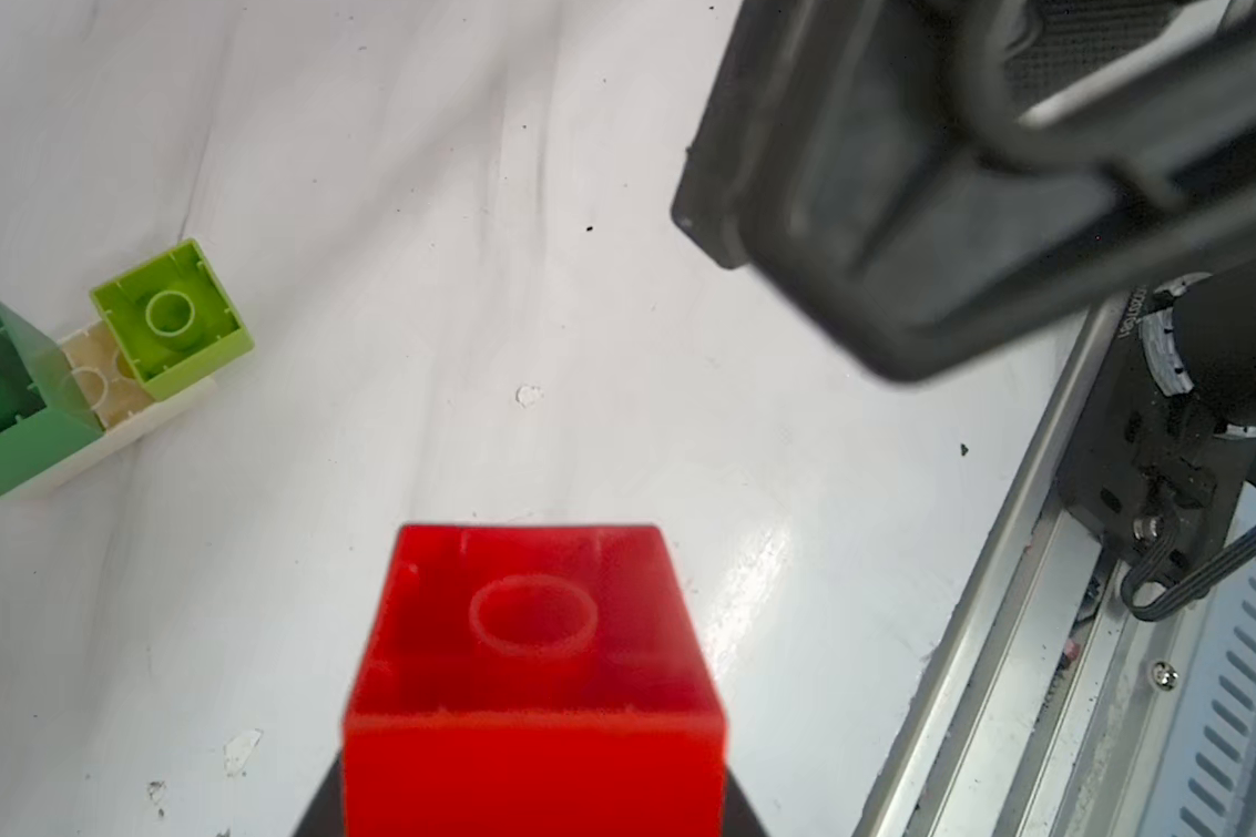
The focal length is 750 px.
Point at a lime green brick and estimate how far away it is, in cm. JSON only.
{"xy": [170, 316], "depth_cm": 21.3}
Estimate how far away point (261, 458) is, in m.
0.25
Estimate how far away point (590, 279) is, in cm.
28.9
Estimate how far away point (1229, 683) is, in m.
0.30
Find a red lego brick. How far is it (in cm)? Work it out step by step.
Position in the image: (532, 723)
Edge pixels: (344, 769), (724, 765)
Size in pixels = sqrt((724 - 344)^2 + (769 - 765)^2) = 380 px
Physical size: about 3.3 cm
Depth = focal length * physical size / size in pixels = 750 * 3.3 / 380 = 6.5 cm
